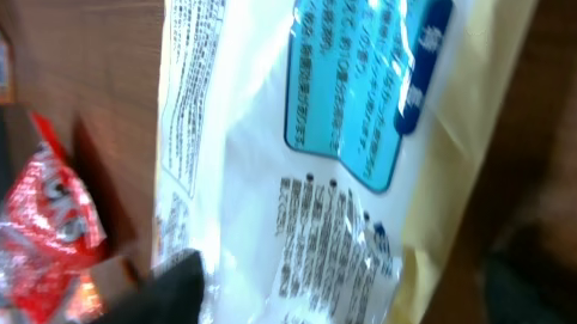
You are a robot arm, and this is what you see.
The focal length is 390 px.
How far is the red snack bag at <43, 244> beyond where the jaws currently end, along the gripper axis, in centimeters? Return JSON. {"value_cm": 14.3}
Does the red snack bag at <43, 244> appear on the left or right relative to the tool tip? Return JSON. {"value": "left"}
